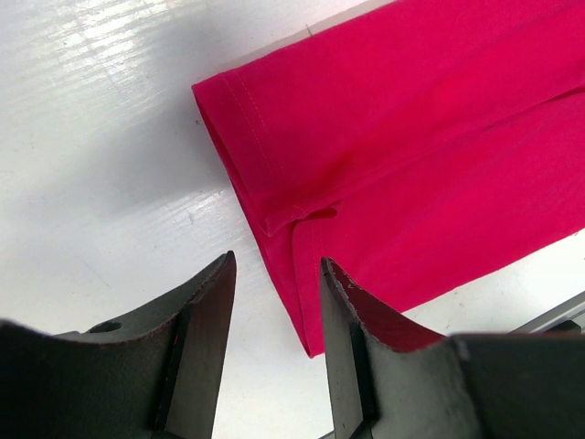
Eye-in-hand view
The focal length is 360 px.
From this vantage point, how far off is the spot at pixel (x=66, y=304)? (in cm) Round it. -> Approx. 20 cm.
How far into the scene is the spot at pixel (x=267, y=288), counting from the camera? (in cm) Round it. -> Approx. 24 cm.
How far does the spot at pixel (x=214, y=70) lie from the point of view of this shot? (in cm) Round it. -> Approx. 17 cm.
From the camera, how far is the spot at pixel (x=35, y=203)? (in cm) Round it. -> Approx. 17 cm.
Let me know the depth of the spot at pixel (x=301, y=16). (in cm) Round it. -> Approx. 17 cm.
Now determine: the spot at pixel (x=398, y=30) or the spot at pixel (x=356, y=298), which is farther from the camera? -> The spot at pixel (x=398, y=30).
